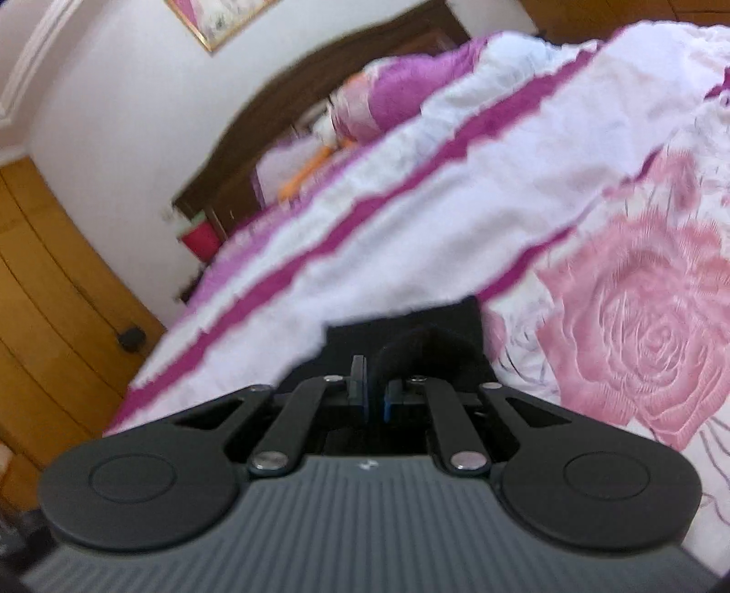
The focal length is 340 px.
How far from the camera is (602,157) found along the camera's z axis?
0.605 ft

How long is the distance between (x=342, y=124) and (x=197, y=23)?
155.4 cm

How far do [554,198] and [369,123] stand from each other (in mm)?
824

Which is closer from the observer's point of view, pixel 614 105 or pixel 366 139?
pixel 614 105

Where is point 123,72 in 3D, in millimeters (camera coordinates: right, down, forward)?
(-1693, -1436, 1517)

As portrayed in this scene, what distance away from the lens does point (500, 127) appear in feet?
1.15

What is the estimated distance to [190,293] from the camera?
1.87m

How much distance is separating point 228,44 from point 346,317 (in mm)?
2134

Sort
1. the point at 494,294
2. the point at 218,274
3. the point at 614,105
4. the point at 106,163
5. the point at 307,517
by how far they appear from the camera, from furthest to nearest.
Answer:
the point at 106,163 → the point at 218,274 → the point at 614,105 → the point at 494,294 → the point at 307,517

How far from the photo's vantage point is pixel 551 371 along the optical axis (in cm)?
12.6

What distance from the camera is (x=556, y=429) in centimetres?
6.0

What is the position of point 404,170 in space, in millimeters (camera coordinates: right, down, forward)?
(52, -174, 512)

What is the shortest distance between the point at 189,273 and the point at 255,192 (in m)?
0.90

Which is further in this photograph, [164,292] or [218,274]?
[164,292]

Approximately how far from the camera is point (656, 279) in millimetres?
112

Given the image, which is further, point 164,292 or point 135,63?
point 164,292

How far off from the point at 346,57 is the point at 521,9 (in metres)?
1.20

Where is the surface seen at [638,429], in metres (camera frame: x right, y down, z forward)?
(0.094, 0.052, 0.082)

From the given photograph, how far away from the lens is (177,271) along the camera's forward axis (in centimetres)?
223.8

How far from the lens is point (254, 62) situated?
5.363 ft

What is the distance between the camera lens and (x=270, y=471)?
5.3 centimetres

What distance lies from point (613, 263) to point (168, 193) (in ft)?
8.01

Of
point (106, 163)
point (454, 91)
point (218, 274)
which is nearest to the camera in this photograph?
point (454, 91)
